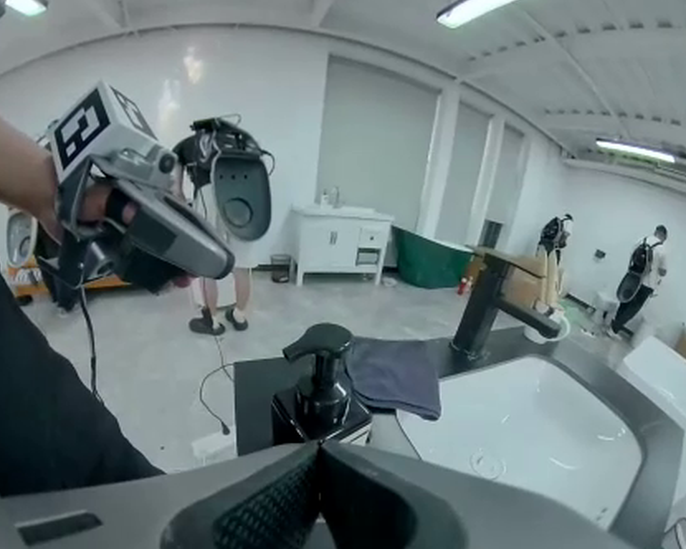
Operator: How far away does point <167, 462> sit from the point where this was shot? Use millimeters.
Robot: 669 millimeters.
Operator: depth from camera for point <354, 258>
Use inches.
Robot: 109.8 inches.
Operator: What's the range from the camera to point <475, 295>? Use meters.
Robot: 0.401 meters.
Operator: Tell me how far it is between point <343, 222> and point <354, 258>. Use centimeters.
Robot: 43.2 centimeters.
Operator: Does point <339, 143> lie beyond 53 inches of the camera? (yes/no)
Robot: Yes.
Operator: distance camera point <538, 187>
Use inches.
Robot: 145.2 inches.
